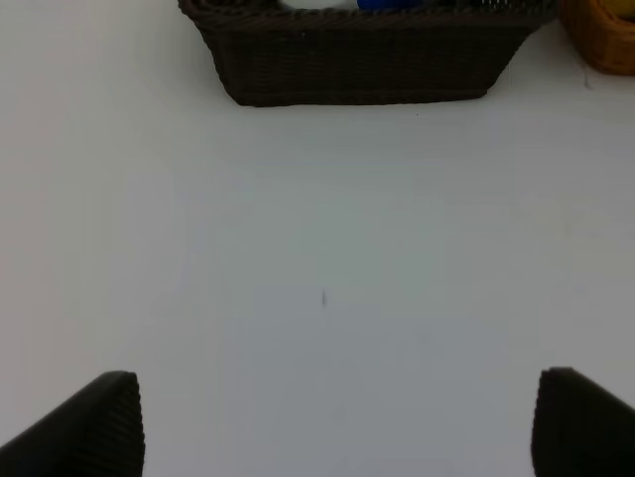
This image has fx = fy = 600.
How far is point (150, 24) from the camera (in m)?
0.592
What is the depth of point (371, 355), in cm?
40.3
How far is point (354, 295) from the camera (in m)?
0.430
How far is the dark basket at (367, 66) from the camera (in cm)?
49.7
